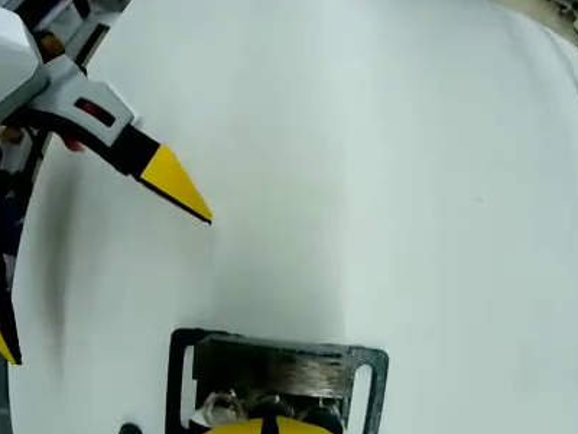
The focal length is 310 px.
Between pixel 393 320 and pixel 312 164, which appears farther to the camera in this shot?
pixel 312 164

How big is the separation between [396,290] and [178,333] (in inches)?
5.68

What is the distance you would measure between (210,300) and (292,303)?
5.3cm

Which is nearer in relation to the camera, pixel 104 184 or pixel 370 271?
pixel 370 271

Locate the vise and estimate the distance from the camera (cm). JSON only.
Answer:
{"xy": [279, 369], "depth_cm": 13.1}

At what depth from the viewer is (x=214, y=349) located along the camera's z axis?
0.444 ft

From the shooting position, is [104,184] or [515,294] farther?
[104,184]

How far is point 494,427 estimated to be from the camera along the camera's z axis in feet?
0.492

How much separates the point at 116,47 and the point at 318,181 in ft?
0.983

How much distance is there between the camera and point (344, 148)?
22.1 cm

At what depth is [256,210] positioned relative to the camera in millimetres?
207

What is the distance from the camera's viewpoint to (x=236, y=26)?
0.278 metres

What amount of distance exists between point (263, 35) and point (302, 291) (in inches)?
9.73

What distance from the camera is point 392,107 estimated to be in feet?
0.768

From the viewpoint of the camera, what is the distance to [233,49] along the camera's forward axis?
263 millimetres

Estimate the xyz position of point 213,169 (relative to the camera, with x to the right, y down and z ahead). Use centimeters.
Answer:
(-5.4, -3.5, 21.8)

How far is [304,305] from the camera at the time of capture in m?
0.185

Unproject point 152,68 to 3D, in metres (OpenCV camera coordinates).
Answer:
(-0.131, -0.157, 0.263)
